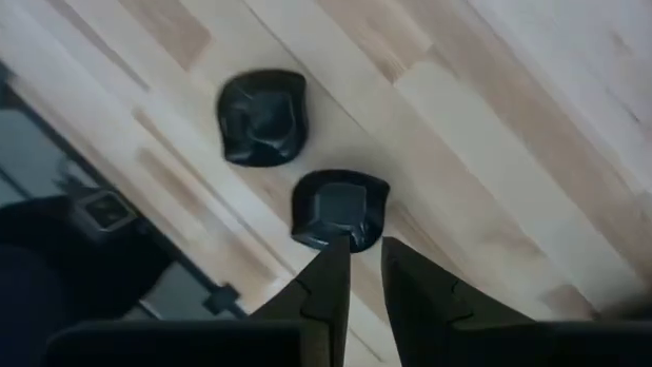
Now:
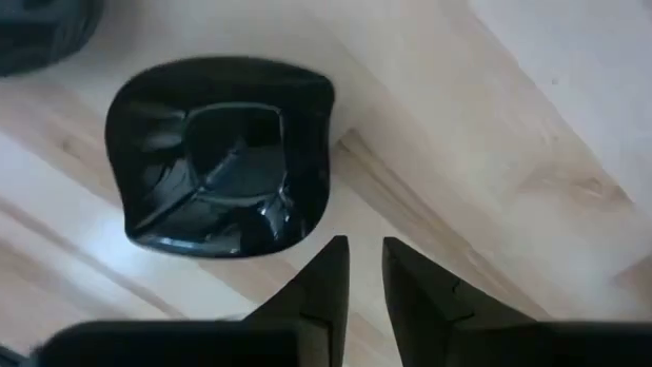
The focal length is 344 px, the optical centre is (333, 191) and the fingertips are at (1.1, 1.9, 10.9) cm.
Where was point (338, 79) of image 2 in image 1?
[392, 182]
